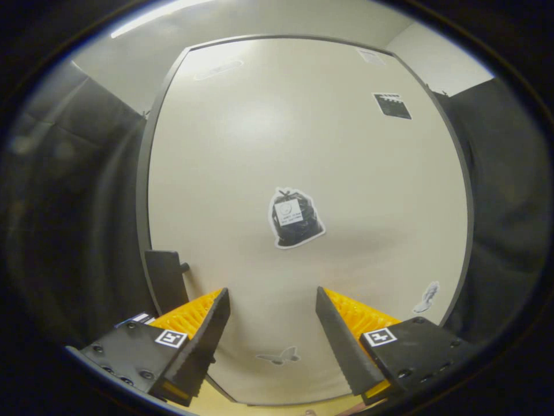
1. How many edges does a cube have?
Twelve edges
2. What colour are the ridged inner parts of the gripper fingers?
Yellow-orange
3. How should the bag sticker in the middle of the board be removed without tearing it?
Lift one edge gently and peel it back slowly.
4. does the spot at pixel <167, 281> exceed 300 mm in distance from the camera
No.
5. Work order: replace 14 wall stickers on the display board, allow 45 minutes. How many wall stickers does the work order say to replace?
14 stickers
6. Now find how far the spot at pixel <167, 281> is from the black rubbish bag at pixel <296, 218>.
Roughly 115 mm.
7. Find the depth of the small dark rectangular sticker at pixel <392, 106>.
Roughly 150 mm.
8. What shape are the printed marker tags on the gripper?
The marker tags are square.
